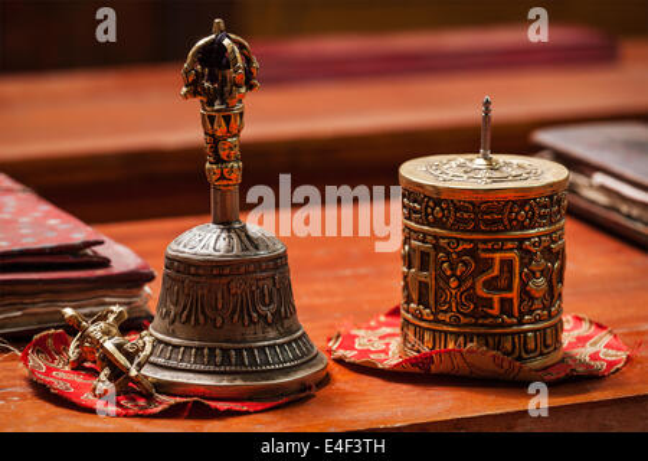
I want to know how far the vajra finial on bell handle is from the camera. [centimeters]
About 81.7 centimeters

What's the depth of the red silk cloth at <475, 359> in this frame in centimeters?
About 83.8 centimeters

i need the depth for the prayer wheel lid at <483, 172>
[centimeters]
About 83.5 centimeters

